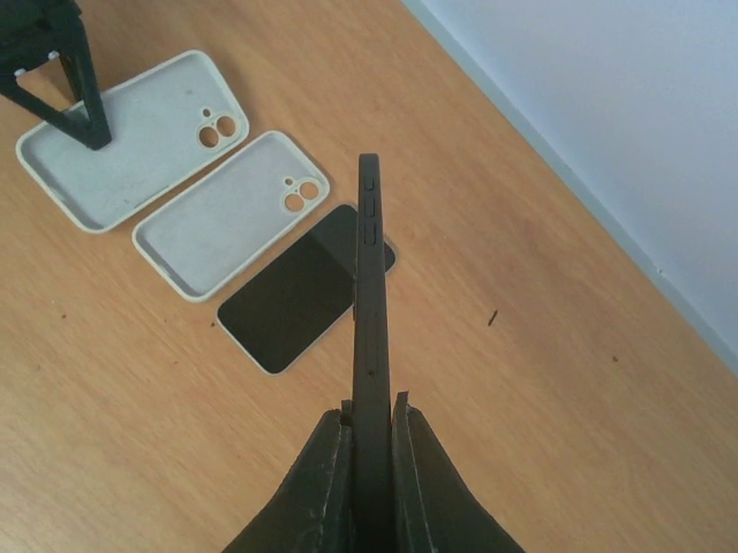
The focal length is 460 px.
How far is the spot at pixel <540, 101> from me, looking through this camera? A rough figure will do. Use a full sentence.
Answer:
Judging by eye, the spot at pixel <540, 101> is 471 mm from the camera.
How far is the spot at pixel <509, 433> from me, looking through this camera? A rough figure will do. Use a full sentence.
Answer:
Judging by eye, the spot at pixel <509, 433> is 395 mm from the camera.
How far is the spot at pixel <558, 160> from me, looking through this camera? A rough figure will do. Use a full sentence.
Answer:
Judging by eye, the spot at pixel <558, 160> is 497 mm from the camera.
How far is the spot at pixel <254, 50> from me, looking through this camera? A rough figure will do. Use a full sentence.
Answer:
Judging by eye, the spot at pixel <254, 50> is 403 mm from the camera.
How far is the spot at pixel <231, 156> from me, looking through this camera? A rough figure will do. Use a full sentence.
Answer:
Judging by eye, the spot at pixel <231, 156> is 377 mm from the camera.
